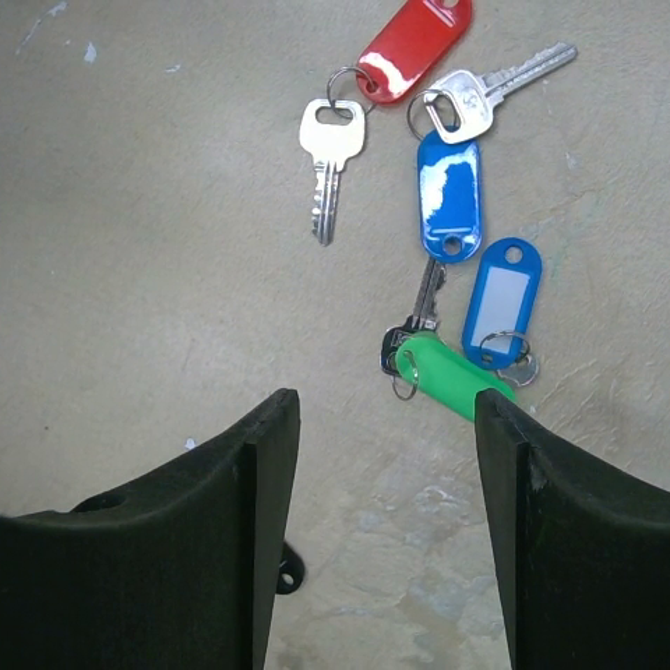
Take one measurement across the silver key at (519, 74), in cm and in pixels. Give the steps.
True size ~ 5.3 cm
Edges: (433, 120), (574, 46)
Size in pixels = sqrt((574 - 433)**2 + (120 - 46)**2) = 159 px
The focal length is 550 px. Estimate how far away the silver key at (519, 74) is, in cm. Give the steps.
Depth = focal length * true size / size in pixels = 550 * 5.3 / 159 = 18.3 cm
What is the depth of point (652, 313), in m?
0.194
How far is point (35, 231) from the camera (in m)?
0.235
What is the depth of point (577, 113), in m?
0.188
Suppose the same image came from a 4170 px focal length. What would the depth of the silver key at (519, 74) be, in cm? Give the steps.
Depth = focal length * true size / size in pixels = 4170 * 5.3 / 159 = 139.0 cm
